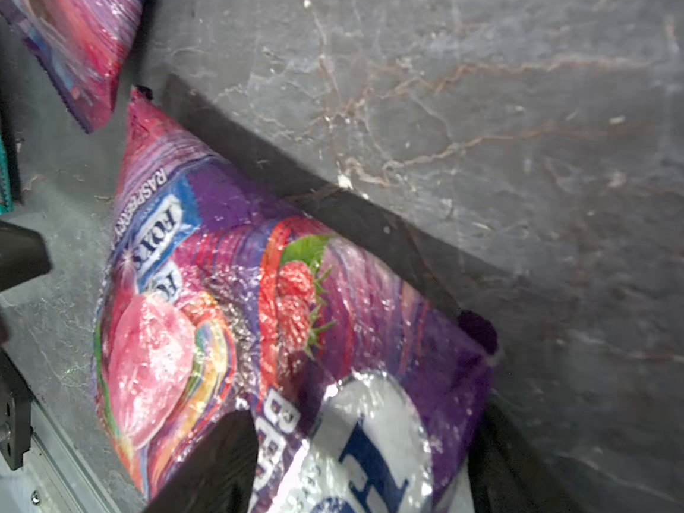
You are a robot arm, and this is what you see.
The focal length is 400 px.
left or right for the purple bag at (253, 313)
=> left
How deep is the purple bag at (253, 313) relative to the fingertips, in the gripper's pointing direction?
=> 2.1 centimeters
